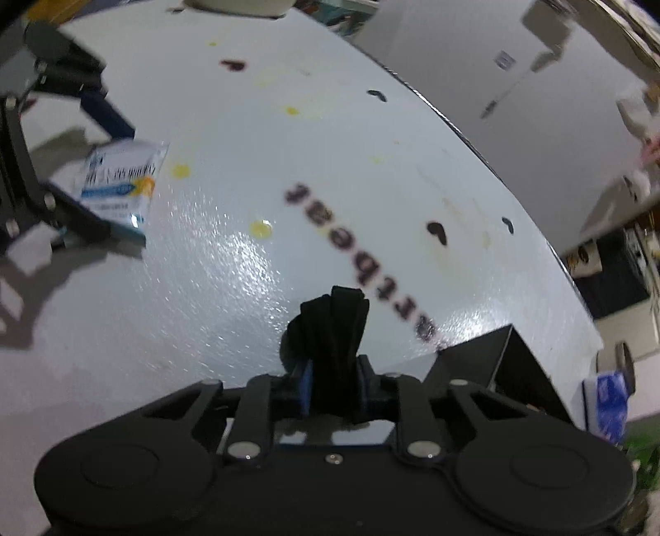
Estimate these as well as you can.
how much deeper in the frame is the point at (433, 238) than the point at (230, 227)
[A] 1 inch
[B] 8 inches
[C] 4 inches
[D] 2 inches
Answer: C
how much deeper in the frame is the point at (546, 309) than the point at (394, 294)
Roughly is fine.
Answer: 5 inches.
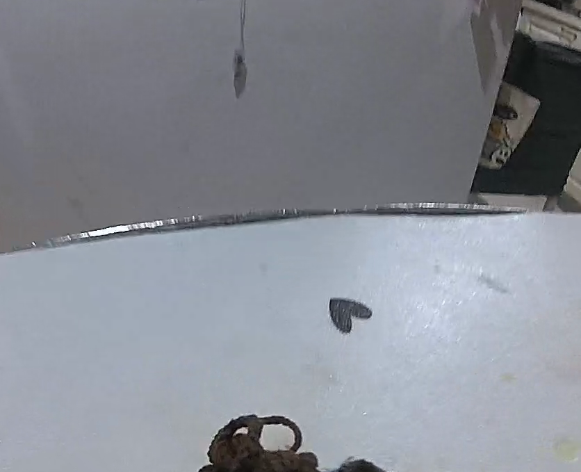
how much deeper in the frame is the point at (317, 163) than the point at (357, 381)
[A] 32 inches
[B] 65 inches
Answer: A
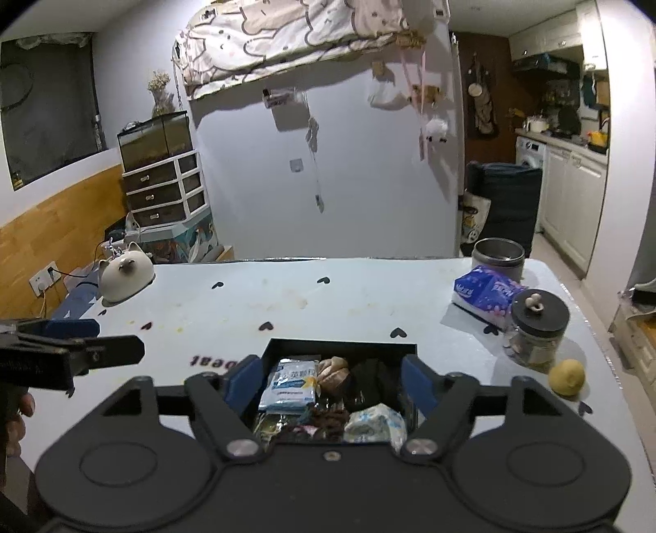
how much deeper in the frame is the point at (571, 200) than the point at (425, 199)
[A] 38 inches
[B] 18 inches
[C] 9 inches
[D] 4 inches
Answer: B
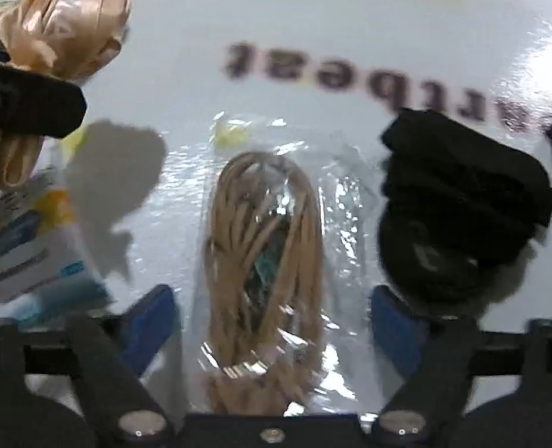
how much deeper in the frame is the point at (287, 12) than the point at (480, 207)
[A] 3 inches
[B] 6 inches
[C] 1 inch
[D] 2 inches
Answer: A
